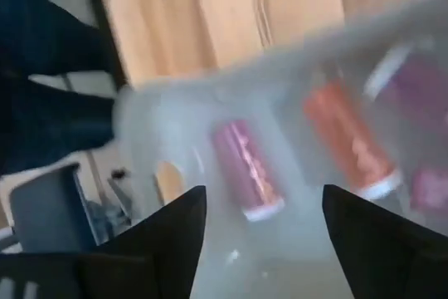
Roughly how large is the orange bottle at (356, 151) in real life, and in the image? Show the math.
True size ≈ 7.2 cm
Edge pixels: (317, 89), (385, 195)
Size in the image = √((385 - 317)² + (195 - 89)²) = 126 px
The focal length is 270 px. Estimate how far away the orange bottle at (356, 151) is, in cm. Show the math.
Depth = focal length · true size / size in the image = 270 · 7.2 / 126 = 15.4 cm
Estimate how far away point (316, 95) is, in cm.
15.9
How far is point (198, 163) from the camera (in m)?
0.216
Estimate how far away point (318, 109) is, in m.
0.161
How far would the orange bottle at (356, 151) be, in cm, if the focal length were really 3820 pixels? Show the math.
Depth = focal length · true size / size in the image = 3820 · 7.2 / 126 = 218.3 cm
